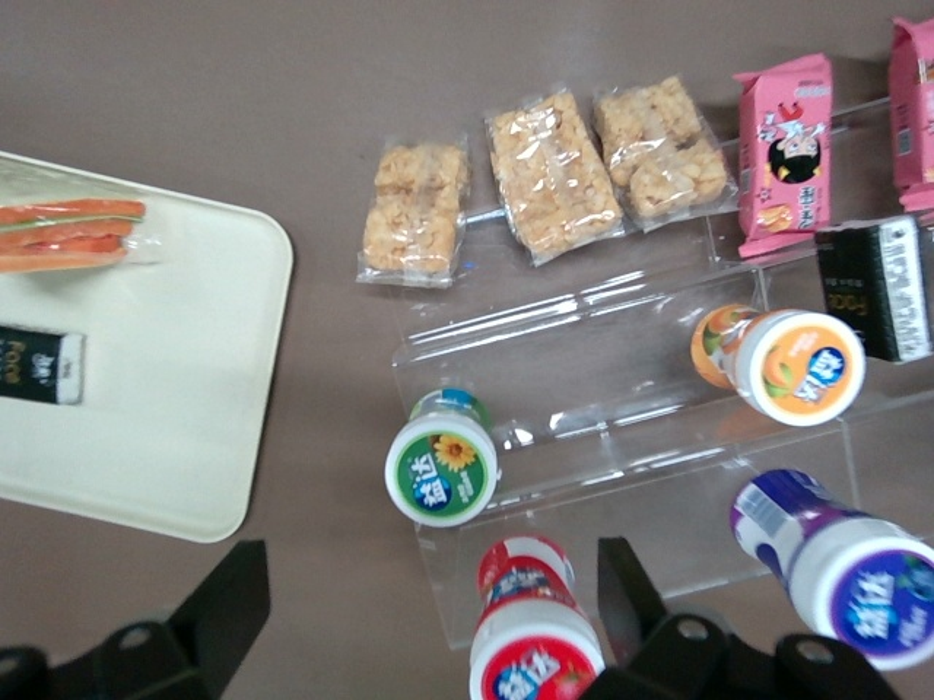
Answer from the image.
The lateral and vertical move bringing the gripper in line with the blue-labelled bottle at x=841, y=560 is 15 centimeters to the right and 3 centimeters down.
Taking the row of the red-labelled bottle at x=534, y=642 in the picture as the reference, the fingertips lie above it.
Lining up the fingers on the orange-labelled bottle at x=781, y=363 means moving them 15 centimeters to the right and 3 centimeters up.
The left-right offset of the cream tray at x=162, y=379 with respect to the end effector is 24 centimeters to the left.
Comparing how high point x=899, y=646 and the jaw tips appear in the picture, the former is lower.
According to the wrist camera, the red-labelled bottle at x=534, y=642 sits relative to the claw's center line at 7 centimeters down.
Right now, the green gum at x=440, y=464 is 12 centimeters from the gripper tips.
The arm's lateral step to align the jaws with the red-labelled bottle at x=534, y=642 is 3 centimeters to the right.
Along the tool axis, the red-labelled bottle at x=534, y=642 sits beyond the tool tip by 5 centimeters.
